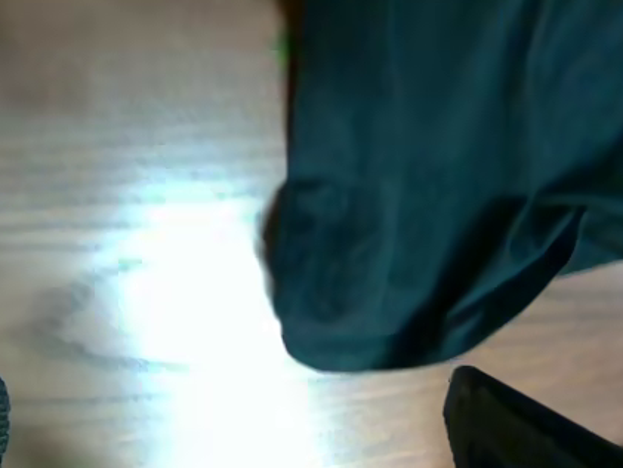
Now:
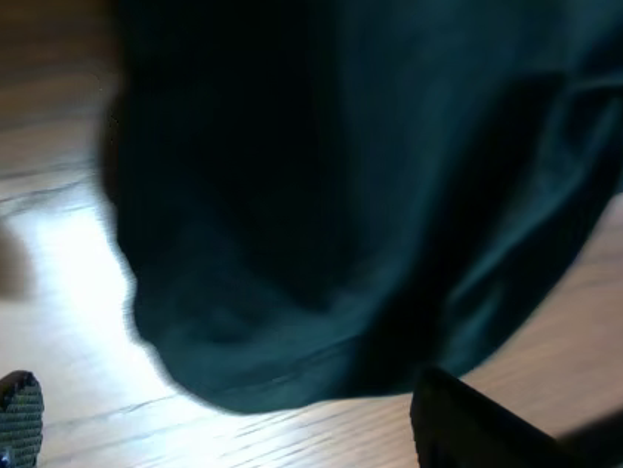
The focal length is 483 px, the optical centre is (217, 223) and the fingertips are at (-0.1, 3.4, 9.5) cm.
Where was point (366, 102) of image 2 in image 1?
[407, 202]
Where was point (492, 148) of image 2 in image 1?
[482, 235]
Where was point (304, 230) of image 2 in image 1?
[366, 265]
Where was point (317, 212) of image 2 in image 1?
[374, 256]
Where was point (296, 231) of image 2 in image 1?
[362, 265]
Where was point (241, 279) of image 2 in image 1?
[330, 284]
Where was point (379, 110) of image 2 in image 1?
[414, 207]
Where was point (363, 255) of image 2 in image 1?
[398, 284]
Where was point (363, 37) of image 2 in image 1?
[408, 169]
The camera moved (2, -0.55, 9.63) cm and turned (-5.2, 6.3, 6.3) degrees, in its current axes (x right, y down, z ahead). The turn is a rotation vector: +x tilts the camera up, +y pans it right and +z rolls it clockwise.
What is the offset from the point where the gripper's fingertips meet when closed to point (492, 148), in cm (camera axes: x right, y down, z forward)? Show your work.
Same point in image 1: (482, 235)
Lens distortion: small
Corrected for the turn = (482, 235) rotated by (5.2, -6.3, -6.3) degrees = (415, 167)
Disparity in x = 415 - 492 = -77 px
Pixels from centre = 415 - 217 = 198 px
Depth = (focal length * move right - pixels from centre * move ahead) / disparity = (483 * 2 - 198 * 9.63) / (-77) = (966 - 1906.74) / (-77) = -940.74 / (-77) = 12.2 cm
Right of the camera = (x - centre x) * depth / focal length = (492 - 217) * 12.2 / 483 = 6.9 cm
Down from the camera = (y - centre y) * depth / focal length = (148 - 223) * 12.2 / 483 = -1.9 cm
Offset = (right, down, depth) - fingertips = (6.9, -1.9, 12.2) - (-0.1, 3.4, 9.5) = (7.0, -5.3, 2.7) cm
Would closing now pinch that exact spot? no
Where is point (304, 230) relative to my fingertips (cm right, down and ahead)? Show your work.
Same point in image 1: (366, 265)
Lens distortion: small, but the point shifts too little to triangulate reliably
Depth by eye: about 11.2 cm
Right of the camera = (x - centre x) * depth / focal length = (304 - 217) * 11.2 / 483 = 2.0 cm
Down from the camera = (y - centre y) * depth / focal length = (230 - 223) * 11.2 / 483 = 0.2 cm
Offset = (right, down, depth) - fingertips = (2.0, 0.2, 11.2) - (-0.1, 3.4, 9.5) = (2.1, -3.2, 1.7) cm
Would closing now pinch that exact spot? no
